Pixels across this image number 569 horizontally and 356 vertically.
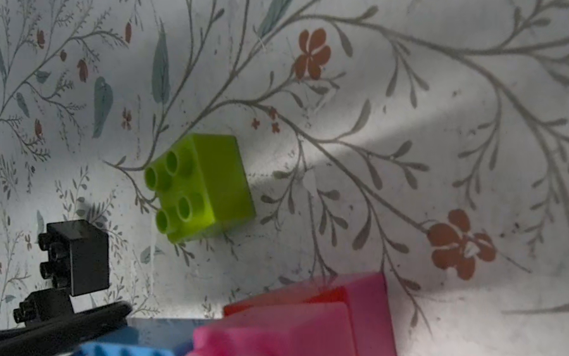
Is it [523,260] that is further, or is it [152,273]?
[152,273]

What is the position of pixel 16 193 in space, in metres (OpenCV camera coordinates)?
(-0.190, 0.015, 0.367)

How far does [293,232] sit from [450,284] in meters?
0.064

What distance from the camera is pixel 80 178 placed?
28.6 centimetres

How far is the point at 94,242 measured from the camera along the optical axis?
26.3cm

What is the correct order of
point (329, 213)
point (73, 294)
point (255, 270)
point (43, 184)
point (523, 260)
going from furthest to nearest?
point (43, 184) > point (73, 294) > point (255, 270) > point (329, 213) > point (523, 260)

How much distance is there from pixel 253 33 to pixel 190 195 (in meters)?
0.059

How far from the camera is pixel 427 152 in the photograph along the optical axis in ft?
0.384

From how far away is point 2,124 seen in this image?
14.63 inches

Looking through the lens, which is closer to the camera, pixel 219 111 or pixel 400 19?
pixel 400 19

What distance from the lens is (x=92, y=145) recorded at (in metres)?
0.270

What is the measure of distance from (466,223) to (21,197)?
34.2 cm

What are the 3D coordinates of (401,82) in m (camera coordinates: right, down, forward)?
(0.035, -0.025, 0.123)

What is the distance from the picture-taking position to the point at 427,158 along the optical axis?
0.384ft

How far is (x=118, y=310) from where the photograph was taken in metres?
0.185

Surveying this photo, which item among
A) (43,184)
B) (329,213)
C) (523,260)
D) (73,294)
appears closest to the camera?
(523,260)

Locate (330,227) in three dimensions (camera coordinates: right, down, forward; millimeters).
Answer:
(17, 16, 145)

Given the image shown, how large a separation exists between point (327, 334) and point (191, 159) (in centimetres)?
9.3

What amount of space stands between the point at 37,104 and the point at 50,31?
0.049m

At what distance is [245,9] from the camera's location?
0.558ft

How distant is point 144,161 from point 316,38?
0.391 feet

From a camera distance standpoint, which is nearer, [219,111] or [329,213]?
[329,213]

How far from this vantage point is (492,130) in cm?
10.3
